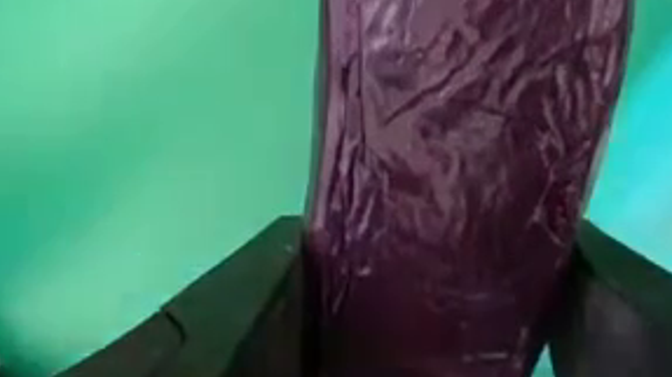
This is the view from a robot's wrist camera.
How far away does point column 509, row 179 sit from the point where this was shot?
approximately 0.084 metres
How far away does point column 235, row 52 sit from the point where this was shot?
approximately 0.272 metres
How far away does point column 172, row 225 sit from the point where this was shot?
approximately 0.313 metres
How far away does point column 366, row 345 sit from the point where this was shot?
approximately 0.095 metres
